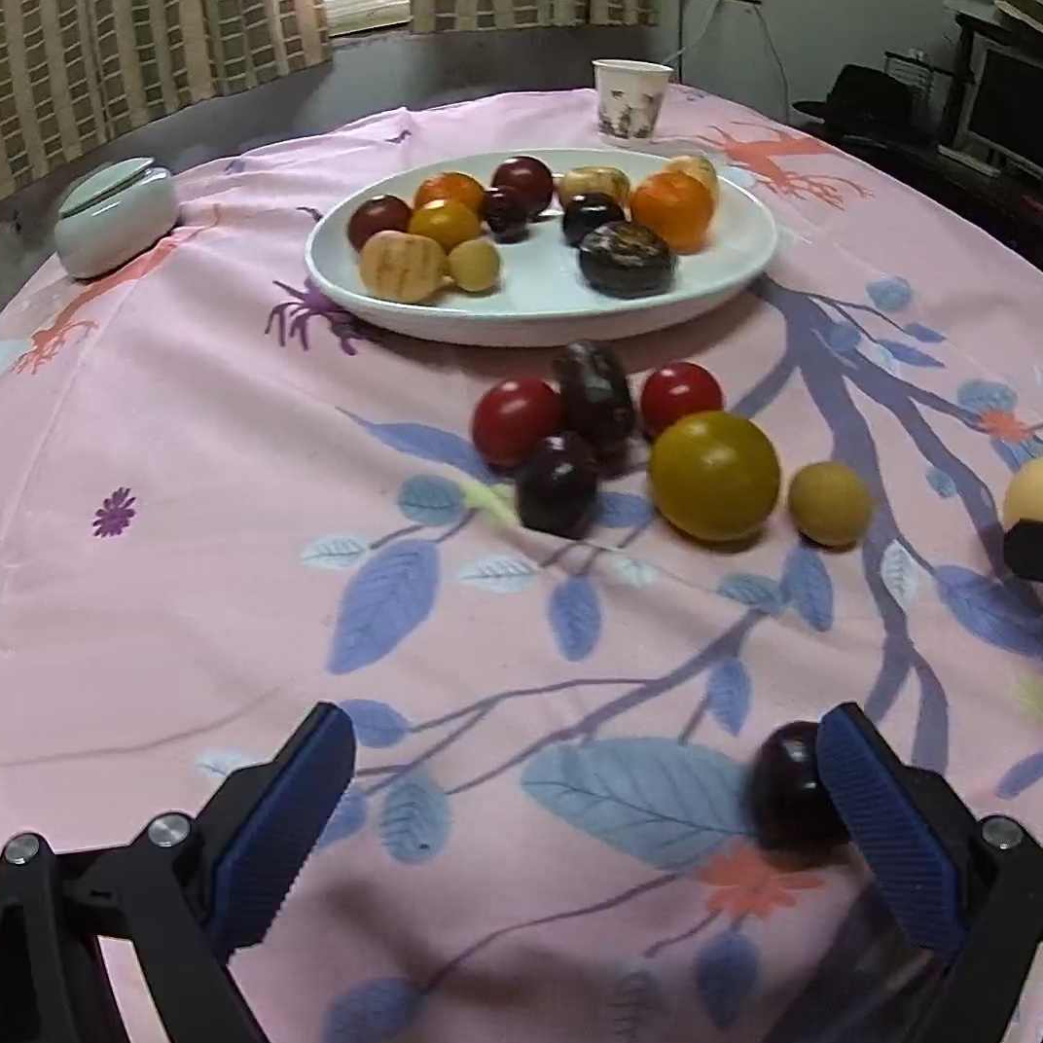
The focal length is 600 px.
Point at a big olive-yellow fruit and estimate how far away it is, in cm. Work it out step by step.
Position in the image: (712, 473)
Edge pixels: (705, 412), (725, 546)
Apparent size = √((725 - 705)² + (546 - 412)²) = 135 px
Physical size ≈ 4.0 cm
Distance from the camera = focal length × physical size / apparent size = 600 × 4.0 / 135 = 17.8 cm
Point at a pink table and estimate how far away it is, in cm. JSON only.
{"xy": [194, 525], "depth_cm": 18.9}
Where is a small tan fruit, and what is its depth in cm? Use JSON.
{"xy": [828, 502], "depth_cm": 17.0}
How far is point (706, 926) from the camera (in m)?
0.10
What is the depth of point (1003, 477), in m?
0.20
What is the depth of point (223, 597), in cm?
17.0
